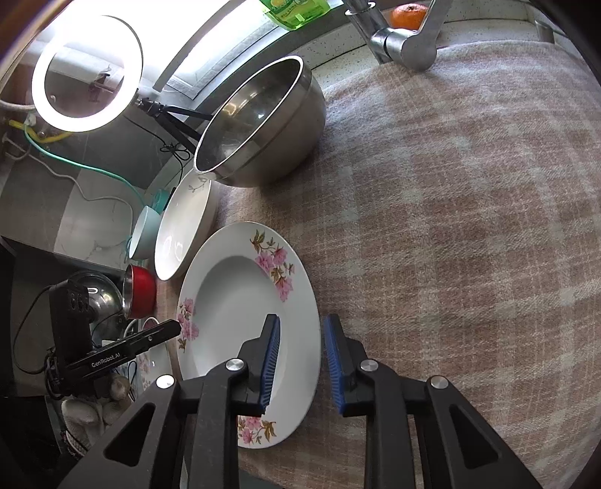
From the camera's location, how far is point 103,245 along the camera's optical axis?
518 mm

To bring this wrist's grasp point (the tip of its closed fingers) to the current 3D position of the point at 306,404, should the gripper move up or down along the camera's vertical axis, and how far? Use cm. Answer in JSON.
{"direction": "down", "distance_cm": 5.0}

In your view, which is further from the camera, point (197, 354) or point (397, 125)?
point (197, 354)

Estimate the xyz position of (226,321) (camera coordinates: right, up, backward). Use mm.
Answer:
(-75, -59, -219)

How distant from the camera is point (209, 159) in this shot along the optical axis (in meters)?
0.21

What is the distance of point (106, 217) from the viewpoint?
53.2cm

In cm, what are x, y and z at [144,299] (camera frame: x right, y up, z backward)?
(-28.4, -6.9, -34.8)

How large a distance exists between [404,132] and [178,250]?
0.34m

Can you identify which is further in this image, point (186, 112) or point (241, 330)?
point (186, 112)

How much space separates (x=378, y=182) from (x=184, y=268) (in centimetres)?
23.8

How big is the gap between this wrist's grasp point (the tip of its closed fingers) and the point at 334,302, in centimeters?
3.7

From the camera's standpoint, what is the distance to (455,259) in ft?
0.38

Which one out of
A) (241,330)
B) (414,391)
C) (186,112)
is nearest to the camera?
(414,391)

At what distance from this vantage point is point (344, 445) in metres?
0.12

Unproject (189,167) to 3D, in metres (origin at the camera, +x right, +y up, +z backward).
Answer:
(-0.293, 0.247, -0.521)

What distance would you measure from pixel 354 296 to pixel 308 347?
45 millimetres

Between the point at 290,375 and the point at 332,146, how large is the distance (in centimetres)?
18.7

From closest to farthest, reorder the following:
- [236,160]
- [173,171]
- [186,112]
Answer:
[236,160]
[186,112]
[173,171]

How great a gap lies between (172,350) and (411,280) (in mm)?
332

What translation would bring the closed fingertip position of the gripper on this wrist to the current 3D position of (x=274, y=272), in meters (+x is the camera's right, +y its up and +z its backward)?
(-0.021, 0.029, -0.038)

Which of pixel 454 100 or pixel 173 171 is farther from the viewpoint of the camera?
pixel 173 171

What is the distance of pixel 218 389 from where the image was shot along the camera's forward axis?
0.06 m

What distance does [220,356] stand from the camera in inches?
8.37

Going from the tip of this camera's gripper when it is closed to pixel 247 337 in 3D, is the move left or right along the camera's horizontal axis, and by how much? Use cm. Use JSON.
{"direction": "left", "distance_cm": 4.9}

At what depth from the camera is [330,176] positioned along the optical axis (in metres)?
0.18

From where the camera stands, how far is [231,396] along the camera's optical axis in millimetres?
65

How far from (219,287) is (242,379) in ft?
0.55
